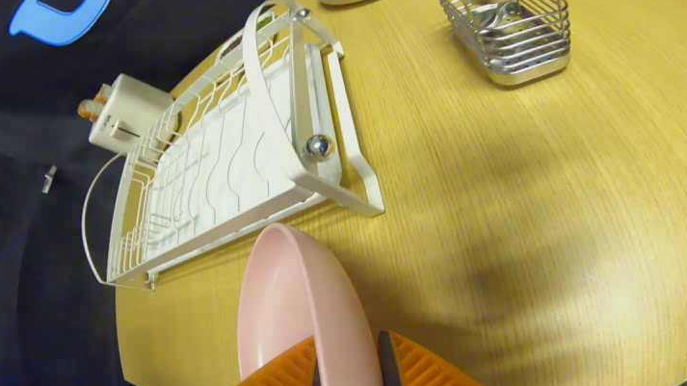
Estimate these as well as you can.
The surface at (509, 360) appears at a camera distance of 5.4 in.
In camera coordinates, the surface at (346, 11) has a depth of 15.1 in.
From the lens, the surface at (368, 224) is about 9.1 in away.
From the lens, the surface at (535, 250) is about 6.2 in away.
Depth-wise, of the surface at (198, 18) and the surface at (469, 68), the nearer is the surface at (469, 68).
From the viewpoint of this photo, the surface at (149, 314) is 15.9 in away.
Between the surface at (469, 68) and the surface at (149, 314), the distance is 22.3 in.
